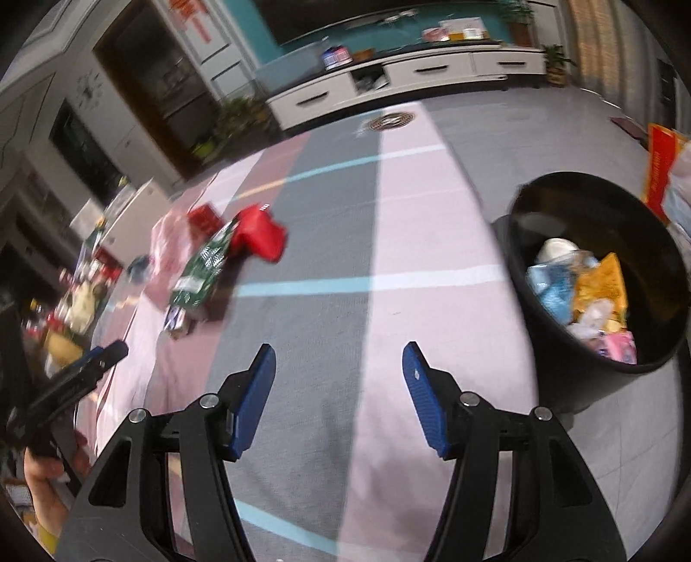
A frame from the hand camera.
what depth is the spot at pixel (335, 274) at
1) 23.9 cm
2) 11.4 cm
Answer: 1
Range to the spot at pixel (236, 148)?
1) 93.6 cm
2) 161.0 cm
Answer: 2
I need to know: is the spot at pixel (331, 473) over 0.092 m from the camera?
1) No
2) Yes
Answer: 2
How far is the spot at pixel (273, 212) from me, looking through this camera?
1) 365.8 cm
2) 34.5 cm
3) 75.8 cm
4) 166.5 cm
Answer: 2
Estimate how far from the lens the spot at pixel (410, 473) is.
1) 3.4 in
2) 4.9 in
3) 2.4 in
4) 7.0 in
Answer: 2
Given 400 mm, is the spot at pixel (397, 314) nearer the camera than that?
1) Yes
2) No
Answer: 1
